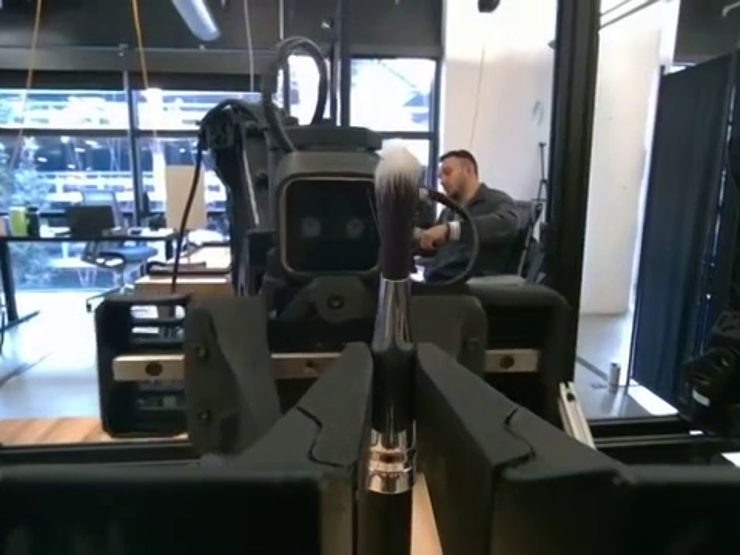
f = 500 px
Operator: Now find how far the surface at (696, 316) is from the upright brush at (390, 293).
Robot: About 276.2 centimeters
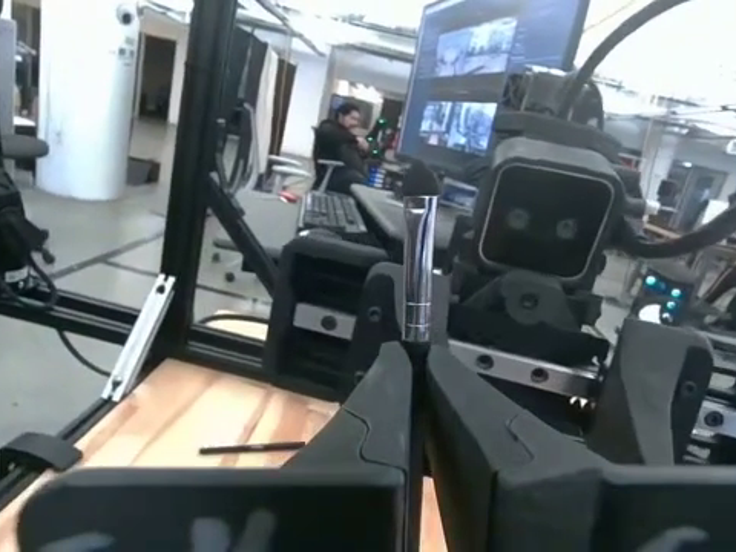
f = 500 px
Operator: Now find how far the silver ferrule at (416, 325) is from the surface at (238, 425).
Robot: About 46.6 centimeters
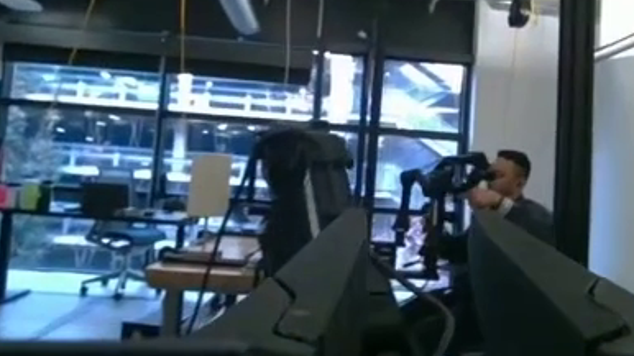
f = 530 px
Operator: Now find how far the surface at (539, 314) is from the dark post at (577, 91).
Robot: About 64.5 centimeters
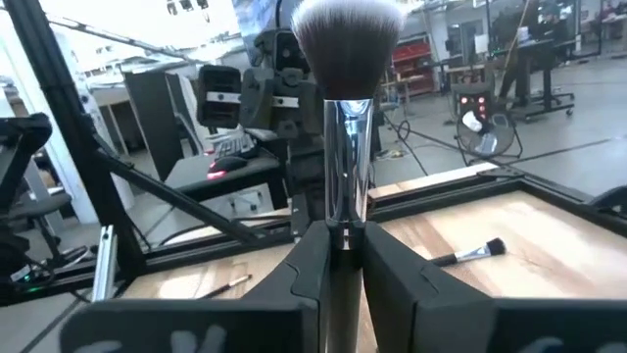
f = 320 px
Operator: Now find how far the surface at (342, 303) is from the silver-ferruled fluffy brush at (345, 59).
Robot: About 7.1 centimeters
